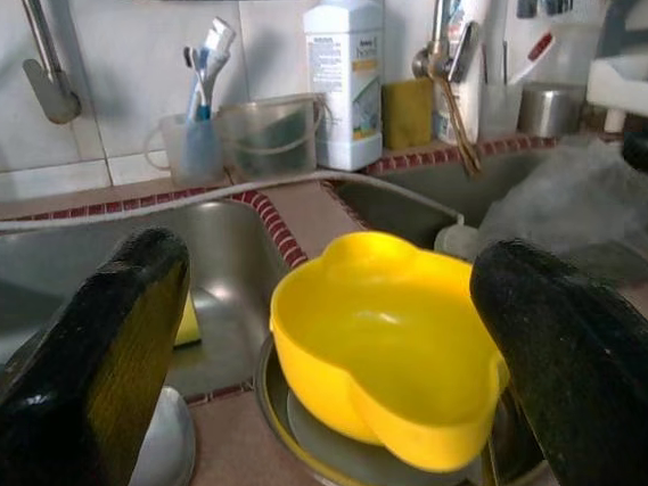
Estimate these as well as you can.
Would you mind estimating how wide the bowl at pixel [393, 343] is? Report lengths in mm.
101
